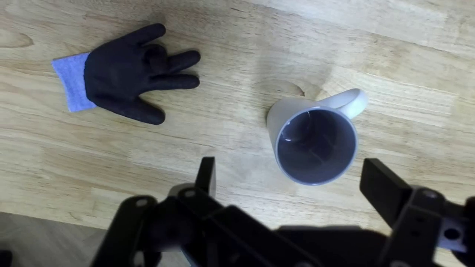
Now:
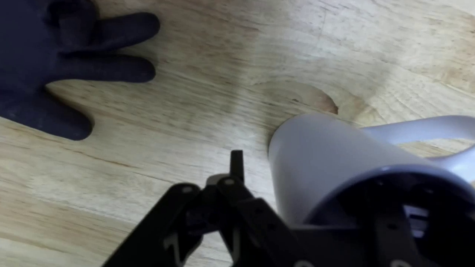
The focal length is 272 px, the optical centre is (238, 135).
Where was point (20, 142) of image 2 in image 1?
[123, 129]
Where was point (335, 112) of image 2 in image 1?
[303, 95]
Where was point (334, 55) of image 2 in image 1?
[297, 62]
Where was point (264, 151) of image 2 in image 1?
[263, 122]
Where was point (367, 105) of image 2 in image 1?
[321, 89]
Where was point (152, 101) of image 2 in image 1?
[197, 98]
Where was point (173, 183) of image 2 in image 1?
[212, 147]
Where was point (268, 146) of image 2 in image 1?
[266, 119]
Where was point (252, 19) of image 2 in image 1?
[249, 47]
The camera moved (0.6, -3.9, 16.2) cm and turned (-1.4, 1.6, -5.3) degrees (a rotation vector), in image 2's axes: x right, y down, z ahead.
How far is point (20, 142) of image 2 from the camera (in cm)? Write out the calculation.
Match in image 1: (123, 129)
Lens distortion: small
With the camera's turn undone = (123, 129) rotated by (1.4, -1.6, 5.3) degrees = (115, 111)
Shift in x = 115 - 20 = 95 px
Pixels from centre = 115 - 238 = -123 px
Depth = (focal length · move right - pixels from centre · move ahead) / shift = (272 · 0.6 - (-123) · 16.2) / 95 = (163.2 - (-1992.6)) / 95 = 2155.8 / 95 = 22.7 cm
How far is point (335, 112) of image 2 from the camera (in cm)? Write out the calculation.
Match in image 1: (303, 95)
Lens distortion: small
With the camera's turn undone = (303, 95) rotated by (1.4, -1.6, 5.3) degrees = (299, 94)
Shift in x = 299 - 335 = -36 px
Pixels from centre = 299 - 238 = 61 px
Depth = (focal length · move right - pixels from centre · move ahead) / shift = (272 · 0.6 - 61 · 16.2) / (-36) = (163.2 - 988.2) / (-36) = -825 / (-36) = 22.9 cm
